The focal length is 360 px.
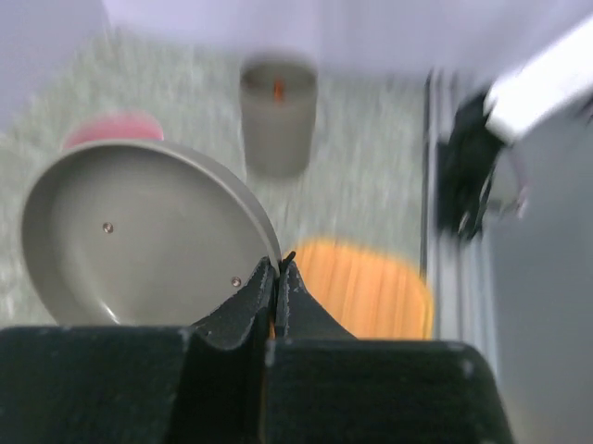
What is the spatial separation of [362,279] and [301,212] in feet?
0.445

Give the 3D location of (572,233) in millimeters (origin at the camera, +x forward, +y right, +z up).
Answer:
(539, 416, -14)

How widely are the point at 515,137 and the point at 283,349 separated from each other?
507 millimetres

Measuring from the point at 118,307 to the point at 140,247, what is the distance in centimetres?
3.5

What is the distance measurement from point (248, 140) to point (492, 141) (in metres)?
0.324

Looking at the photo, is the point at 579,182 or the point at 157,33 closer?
the point at 579,182

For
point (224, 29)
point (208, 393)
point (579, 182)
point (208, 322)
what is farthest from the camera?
point (224, 29)

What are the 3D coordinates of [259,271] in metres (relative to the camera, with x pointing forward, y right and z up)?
(0.126, -0.012, -0.016)

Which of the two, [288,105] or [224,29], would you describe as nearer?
[288,105]

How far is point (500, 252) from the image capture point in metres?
0.514

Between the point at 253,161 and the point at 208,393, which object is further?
the point at 253,161

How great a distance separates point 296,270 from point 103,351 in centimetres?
9.9

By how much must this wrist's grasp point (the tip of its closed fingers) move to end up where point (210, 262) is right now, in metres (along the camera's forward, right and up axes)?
(0.011, -0.031, 0.001)

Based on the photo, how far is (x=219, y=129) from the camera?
61.7 cm

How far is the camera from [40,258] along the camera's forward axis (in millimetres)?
153

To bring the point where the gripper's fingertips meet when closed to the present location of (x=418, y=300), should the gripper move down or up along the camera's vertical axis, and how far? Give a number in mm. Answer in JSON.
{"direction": "down", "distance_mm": 77}

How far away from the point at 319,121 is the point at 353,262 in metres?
0.285

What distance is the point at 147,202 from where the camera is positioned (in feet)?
0.502

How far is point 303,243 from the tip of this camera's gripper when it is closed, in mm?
352

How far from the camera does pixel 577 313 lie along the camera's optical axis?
0.470m

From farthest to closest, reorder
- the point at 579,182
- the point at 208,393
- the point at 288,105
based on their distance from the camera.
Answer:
the point at 579,182
the point at 288,105
the point at 208,393

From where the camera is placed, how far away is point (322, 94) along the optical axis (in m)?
0.679

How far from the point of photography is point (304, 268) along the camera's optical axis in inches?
18.45

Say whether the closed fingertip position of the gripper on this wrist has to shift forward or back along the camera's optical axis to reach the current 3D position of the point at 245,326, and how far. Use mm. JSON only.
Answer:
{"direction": "back", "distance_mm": 69}

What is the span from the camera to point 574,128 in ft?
2.190

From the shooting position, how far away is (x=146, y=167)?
0.145 meters

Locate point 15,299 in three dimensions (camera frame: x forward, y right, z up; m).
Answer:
(0.443, -0.346, -0.093)
